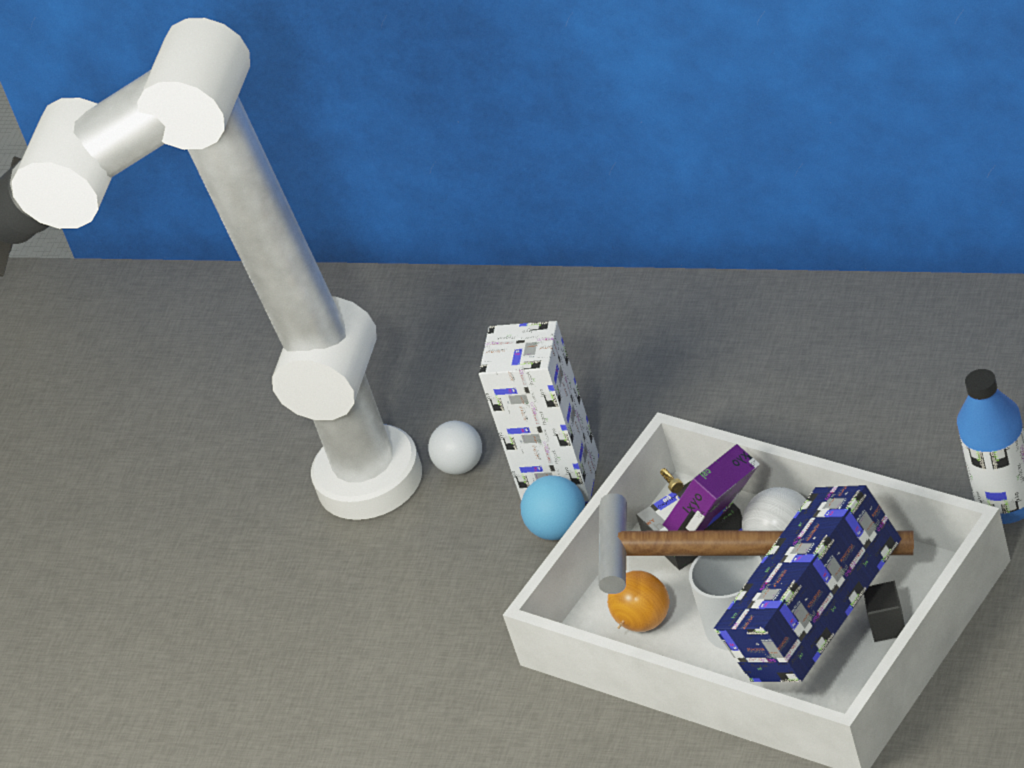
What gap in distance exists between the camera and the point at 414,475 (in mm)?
4253

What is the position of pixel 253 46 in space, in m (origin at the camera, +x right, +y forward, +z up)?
(-0.296, 4.618, 0.387)

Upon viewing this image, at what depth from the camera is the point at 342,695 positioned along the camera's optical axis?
407.3 cm

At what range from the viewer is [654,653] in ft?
12.825

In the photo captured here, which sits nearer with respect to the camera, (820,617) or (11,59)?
(820,617)

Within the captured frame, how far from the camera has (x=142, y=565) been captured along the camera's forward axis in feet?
14.046

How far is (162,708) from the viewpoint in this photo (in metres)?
4.121

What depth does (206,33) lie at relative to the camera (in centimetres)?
391.3

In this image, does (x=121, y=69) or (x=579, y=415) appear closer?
(x=579, y=415)

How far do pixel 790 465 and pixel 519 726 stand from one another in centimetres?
38.3

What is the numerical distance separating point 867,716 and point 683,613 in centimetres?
29.5

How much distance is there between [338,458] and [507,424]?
0.208m

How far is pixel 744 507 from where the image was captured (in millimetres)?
4126

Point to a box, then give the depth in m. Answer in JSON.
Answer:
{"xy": [808, 584], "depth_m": 3.850}

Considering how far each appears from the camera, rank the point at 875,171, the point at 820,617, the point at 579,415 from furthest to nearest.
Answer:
the point at 875,171 > the point at 579,415 > the point at 820,617

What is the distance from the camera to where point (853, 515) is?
3897 millimetres

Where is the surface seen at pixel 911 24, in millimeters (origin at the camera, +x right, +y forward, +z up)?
(429, 4322, 386)

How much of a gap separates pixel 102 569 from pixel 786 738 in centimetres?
83.4
